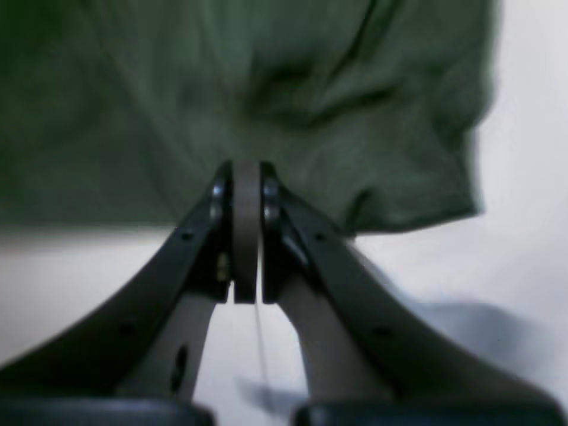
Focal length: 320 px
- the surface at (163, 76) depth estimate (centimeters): 19.5
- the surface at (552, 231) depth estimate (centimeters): 15.0
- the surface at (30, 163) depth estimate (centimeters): 23.0
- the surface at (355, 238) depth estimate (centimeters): 17.0
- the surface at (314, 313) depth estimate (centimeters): 7.2
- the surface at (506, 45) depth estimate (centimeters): 15.1
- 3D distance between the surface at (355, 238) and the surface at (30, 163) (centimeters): 24.4
